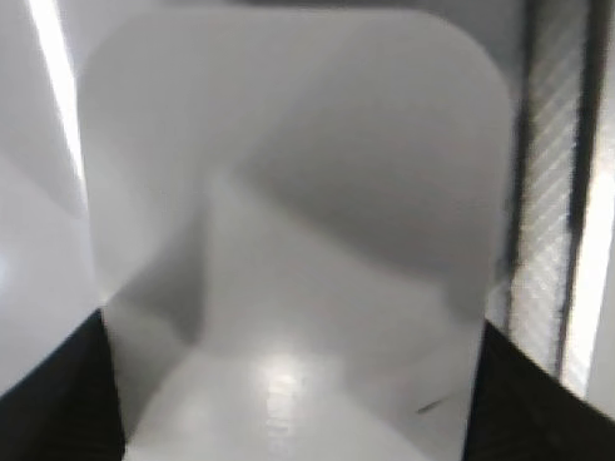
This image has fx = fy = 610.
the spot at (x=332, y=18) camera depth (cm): 8
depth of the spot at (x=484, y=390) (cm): 9
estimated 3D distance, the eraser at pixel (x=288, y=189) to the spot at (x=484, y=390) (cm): 4
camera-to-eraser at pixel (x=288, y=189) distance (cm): 9
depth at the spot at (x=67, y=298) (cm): 17
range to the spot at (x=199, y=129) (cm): 9
